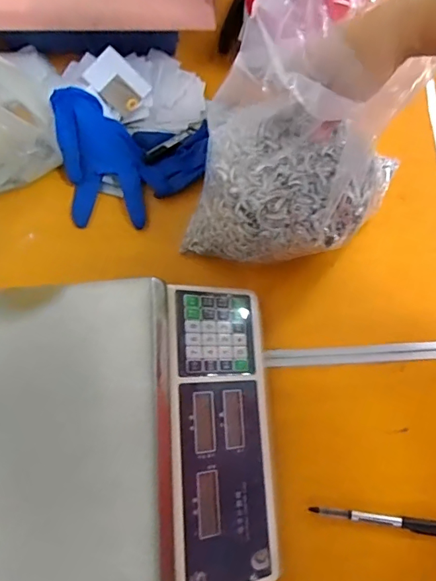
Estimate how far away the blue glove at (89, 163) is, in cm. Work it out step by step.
Edge pixels: (59, 88), (86, 226)
Real size ≈ 17.2 cm
Size in pixels = √((86 − 59)² + (226 − 88)²) = 141 px
Focal length ≈ 440 px
Depth = focal length × real size ÷ size in pixels = 440 × 17.2 ÷ 141 = 53.7 cm
